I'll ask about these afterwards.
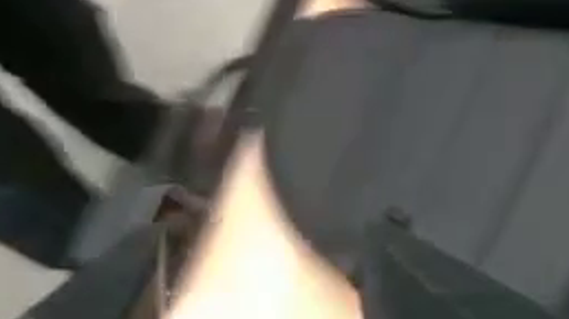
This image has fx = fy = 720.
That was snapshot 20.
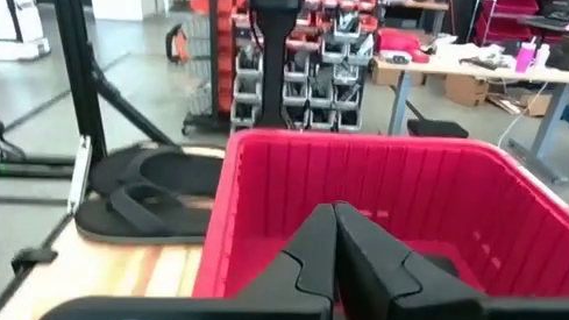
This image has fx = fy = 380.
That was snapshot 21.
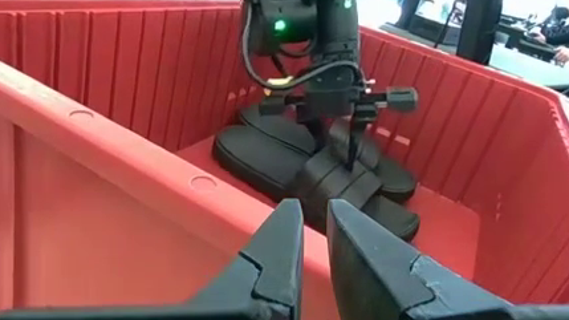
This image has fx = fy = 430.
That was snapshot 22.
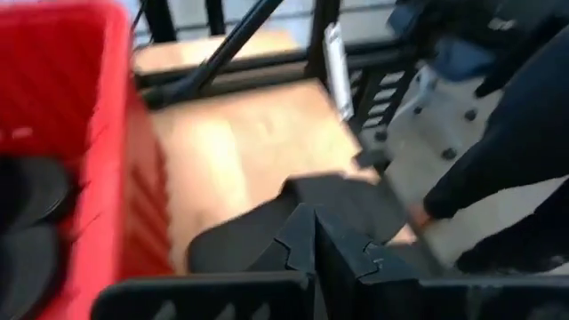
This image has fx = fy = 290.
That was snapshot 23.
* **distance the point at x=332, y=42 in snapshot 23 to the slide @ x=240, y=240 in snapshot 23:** 35 centimeters
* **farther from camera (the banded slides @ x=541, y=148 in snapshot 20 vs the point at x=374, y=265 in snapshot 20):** The banded slides @ x=541, y=148 in snapshot 20
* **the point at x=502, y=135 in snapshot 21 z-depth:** 312 centimeters
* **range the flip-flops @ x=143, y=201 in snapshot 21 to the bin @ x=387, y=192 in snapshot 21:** 43 centimeters
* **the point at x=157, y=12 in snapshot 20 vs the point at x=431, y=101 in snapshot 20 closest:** The point at x=431, y=101 in snapshot 20
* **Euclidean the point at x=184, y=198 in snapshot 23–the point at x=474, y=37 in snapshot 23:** 131 centimeters
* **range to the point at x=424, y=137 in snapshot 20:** 26 centimeters
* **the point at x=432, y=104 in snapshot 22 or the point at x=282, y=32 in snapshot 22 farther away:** The point at x=432, y=104 in snapshot 22
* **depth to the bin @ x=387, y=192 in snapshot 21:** 63 centimeters
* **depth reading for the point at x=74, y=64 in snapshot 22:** 37 centimeters
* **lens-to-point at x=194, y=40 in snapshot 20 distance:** 134 centimeters
